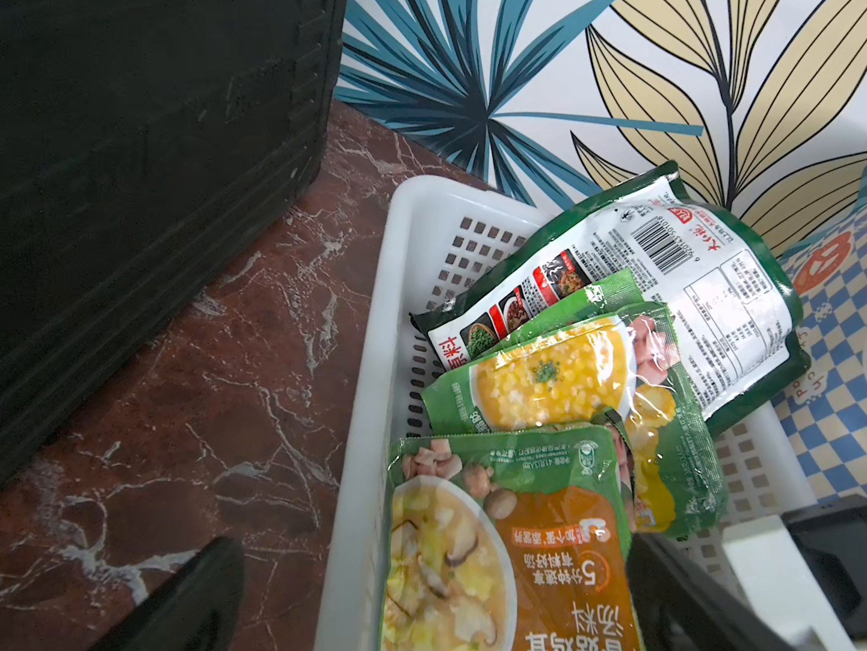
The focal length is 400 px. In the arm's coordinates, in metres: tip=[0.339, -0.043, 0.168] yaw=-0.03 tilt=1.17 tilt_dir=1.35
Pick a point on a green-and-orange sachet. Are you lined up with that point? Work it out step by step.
Green-and-orange sachet: at (515, 556)
Going straight down, the gripper lands at: (371, 580)
Offset right in the image ≈ 0.084 m
Offset up in the image ≈ 0.018 m
Image right, in the arm's axes = (cos(yaw), sin(yaw)) = (cos(-0.03), sin(-0.03)) = (1.000, -0.030)
Image up, in the arm's axes = (-sin(yaw), cos(yaw)) = (0.030, 1.000)
Move = offset right · image right + offset up · image up = 0.084 · (1.000, -0.030) + 0.018 · (0.030, 1.000) = (0.085, 0.015) m
Goal = tip + move = (0.339, -0.043) + (0.085, 0.015) = (0.424, -0.028) m
Distance to move = √(0.085² + 0.015²) = 0.086 m
Lined up (within 0.02 m)? 0.086 ≥ 0.02, so no
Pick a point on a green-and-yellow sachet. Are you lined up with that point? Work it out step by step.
Green-and-yellow sachet: at (545, 375)
Going straight down, the gripper lands at: (371, 580)
Offset right in the image ≈ 0.103 m
Offset up in the image ≈ 0.106 m
Image right, in the arm's axes = (cos(yaw), sin(yaw)) = (cos(-0.03), sin(-0.03)) = (1.000, -0.030)
Image up, in the arm's axes = (-sin(yaw), cos(yaw)) = (0.030, 1.000)
Move = offset right · image right + offset up · image up = 0.103 · (1.000, -0.030) + 0.106 · (0.030, 1.000) = (0.106, 0.103) m
Goal = tip + move = (0.339, -0.043) + (0.106, 0.103) = (0.445, 0.060) m
Distance to move = √(0.106² + 0.103²) = 0.148 m
Lined up (within 0.02 m)? 0.148 ≥ 0.02, so no
